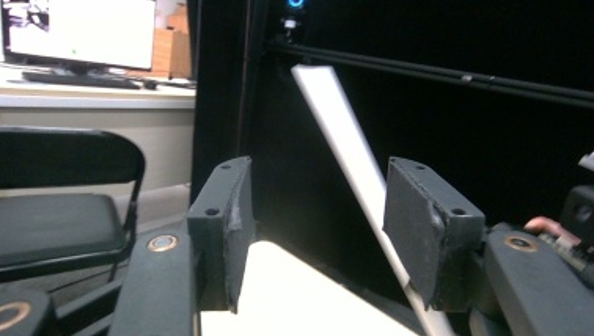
Question: More than 2 m between the camera and the monitor seen at (79, 22)? Reply YES or NO.
Answer: NO

Question: How long would a straight line from point (318, 327) to the monitor seen at (79, 22) be in m?
Answer: 1.62

Question: Which object has the greater depth, point (220, 94) or point (487, 148)?
Answer: point (220, 94)

Question: Checking: how far is point (107, 43) from my camera right now in m?
Answer: 1.57

Question: depth of point (335, 241)
Report lengths in m.
Answer: 1.55

Question: What's the depth to point (316, 211) in m?
Answer: 1.59

Question: Point (280, 146) or point (318, 327): which one is farther away from the camera?
Answer: point (280, 146)

